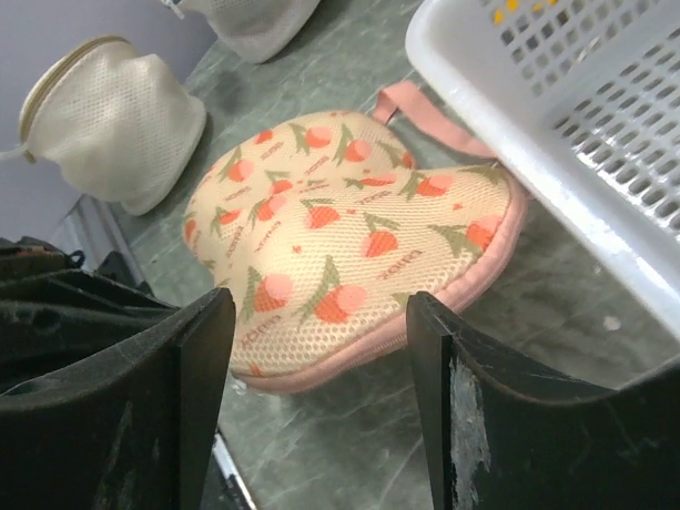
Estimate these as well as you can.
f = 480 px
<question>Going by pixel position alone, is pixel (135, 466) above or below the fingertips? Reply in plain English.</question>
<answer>Pixel (135, 466) appears below the fingertips in the photo.</answer>
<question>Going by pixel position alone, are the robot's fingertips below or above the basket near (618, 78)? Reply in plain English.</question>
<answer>In the image, the robot's fingertips are below the basket near (618, 78).</answer>
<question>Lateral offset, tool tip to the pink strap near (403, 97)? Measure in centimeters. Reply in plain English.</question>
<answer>The left-right offset of the pink strap near (403, 97) with respect to the end effector is 5.7 cm right.</answer>
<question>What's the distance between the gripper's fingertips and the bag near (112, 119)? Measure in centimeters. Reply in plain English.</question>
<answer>From the fingertips, the distance to the bag near (112, 119) comes to 42.2 cm.</answer>
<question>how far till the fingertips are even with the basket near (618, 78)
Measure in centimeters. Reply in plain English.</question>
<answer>Only counting the approach direction, the basket near (618, 78) is forward of the fingertip plane by 18.2 cm.</answer>
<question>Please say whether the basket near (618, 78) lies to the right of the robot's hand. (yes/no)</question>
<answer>yes</answer>
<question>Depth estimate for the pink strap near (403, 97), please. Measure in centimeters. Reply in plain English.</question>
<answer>The estimated depth of the pink strap near (403, 97) from the camera is 38.9 cm.</answer>
